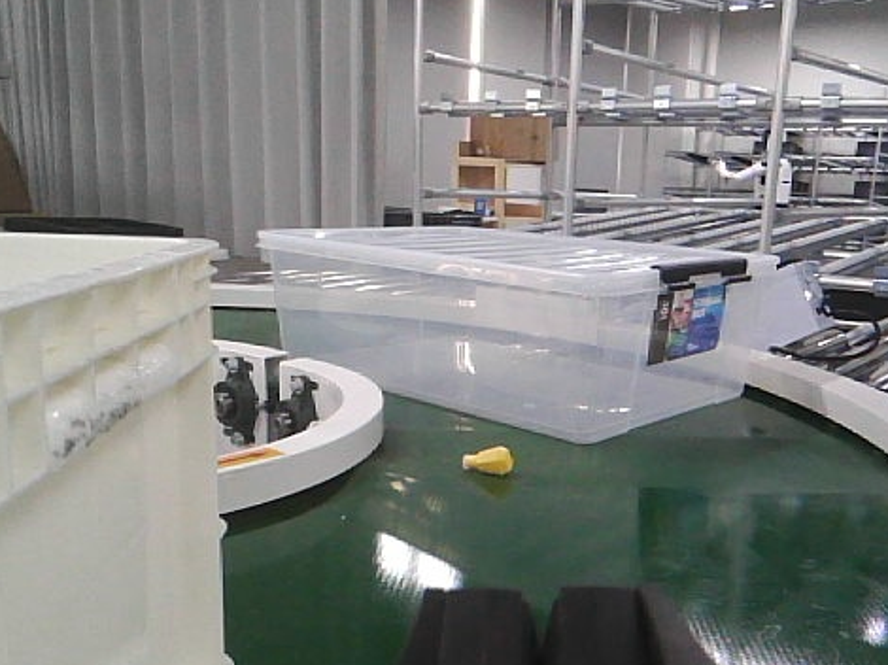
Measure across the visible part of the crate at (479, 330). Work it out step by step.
Physical size ~ 60.0 cm
Endpoints: (279, 312), (736, 354)
Apparent size = sqrt((736 - 279)**2 + (354 - 312)**2) = 459 px
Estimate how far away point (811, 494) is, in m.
0.818
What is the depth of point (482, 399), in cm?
103.2
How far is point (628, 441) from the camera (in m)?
0.961
